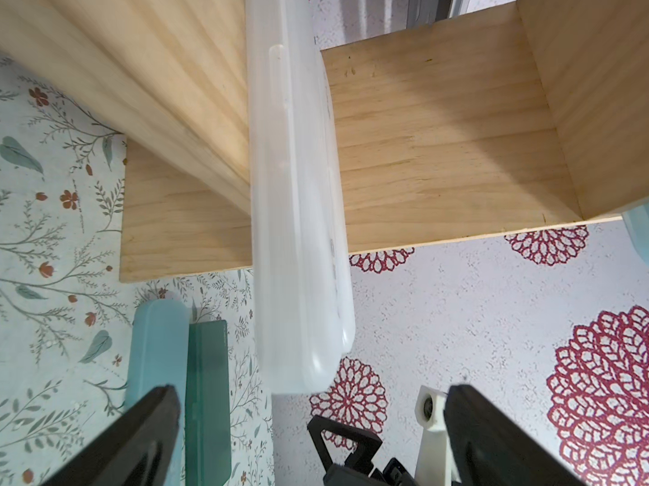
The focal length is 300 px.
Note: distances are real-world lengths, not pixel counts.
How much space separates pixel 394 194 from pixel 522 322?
566 millimetres

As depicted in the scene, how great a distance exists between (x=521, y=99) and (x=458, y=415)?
250mm

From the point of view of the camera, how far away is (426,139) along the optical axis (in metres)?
0.26

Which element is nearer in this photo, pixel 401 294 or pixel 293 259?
pixel 293 259

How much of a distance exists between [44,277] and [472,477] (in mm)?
298

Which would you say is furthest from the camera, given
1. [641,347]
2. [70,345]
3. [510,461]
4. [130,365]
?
[641,347]

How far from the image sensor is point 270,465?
62.2 cm

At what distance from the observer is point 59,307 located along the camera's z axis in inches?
9.55

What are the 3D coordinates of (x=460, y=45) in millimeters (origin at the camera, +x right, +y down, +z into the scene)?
(119, -164, 261)

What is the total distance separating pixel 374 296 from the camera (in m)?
0.72

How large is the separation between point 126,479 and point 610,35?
29.5 cm

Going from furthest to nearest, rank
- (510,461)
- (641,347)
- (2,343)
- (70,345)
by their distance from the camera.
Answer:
(641,347) → (70,345) → (2,343) → (510,461)

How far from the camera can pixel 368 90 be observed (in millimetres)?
274

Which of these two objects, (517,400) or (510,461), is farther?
(517,400)

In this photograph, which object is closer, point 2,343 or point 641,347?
point 2,343

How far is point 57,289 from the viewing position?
0.793 ft

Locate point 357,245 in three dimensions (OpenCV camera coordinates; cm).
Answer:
(2.8, 0.2, 26.0)

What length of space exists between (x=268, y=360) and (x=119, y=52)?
0.268 feet

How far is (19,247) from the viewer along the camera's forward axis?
21.8cm

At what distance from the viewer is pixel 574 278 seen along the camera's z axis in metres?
0.65

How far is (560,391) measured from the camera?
24.33 inches

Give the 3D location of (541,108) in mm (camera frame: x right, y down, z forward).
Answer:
(172, -101, 239)
